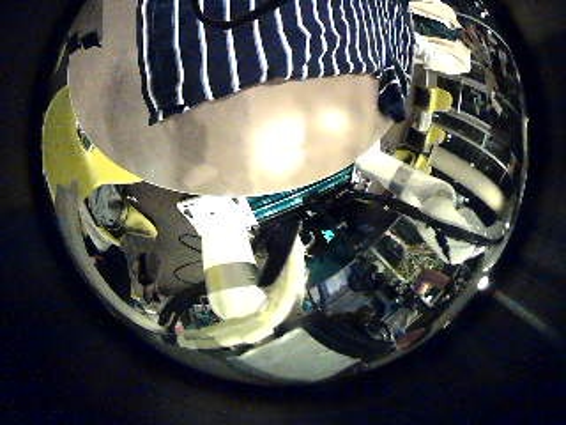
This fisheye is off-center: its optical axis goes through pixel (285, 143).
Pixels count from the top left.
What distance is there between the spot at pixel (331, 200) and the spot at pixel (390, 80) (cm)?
Around 37.3 cm, point to point.
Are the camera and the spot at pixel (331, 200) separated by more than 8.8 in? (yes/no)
yes
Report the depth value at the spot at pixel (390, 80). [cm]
About 20.6 cm from the camera.
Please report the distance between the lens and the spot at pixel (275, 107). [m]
Approximately 0.160 m.
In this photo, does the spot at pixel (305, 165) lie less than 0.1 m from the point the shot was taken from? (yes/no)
no
